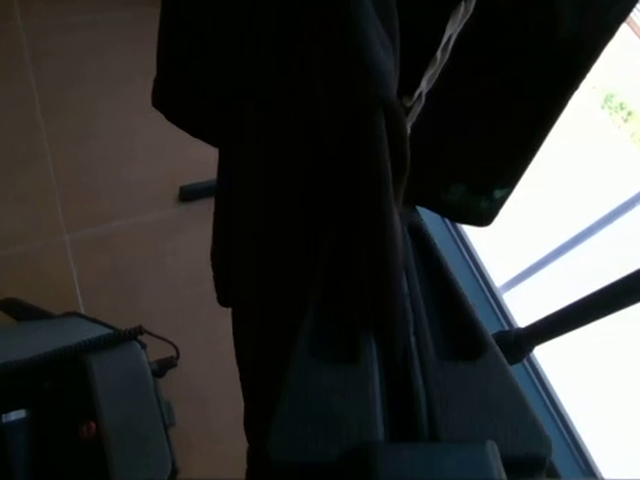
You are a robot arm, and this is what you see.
Depth check: is point (97, 315) in front of point (55, 10) from the camera's point of view? Answer yes or no.
Answer:
Yes
Depth check: is point (81, 46) in front of point (60, 242) from the camera's point of view? Answer yes or no.
Answer:
No
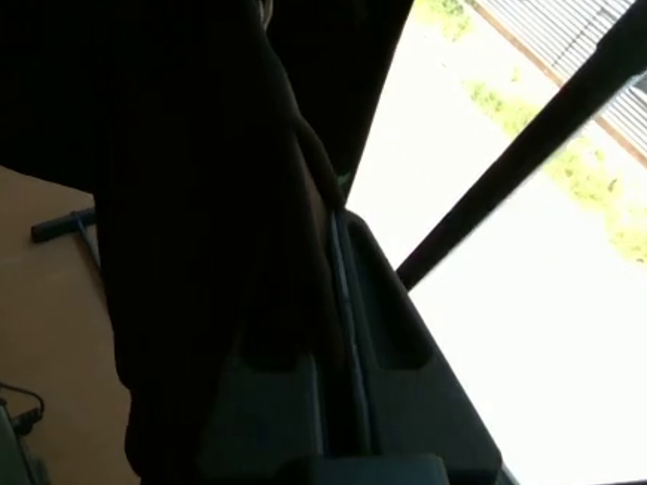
Depth check: is point (100, 439) in front of point (18, 216) from the camera's point of view? Answer yes or no.
Answer:
Yes
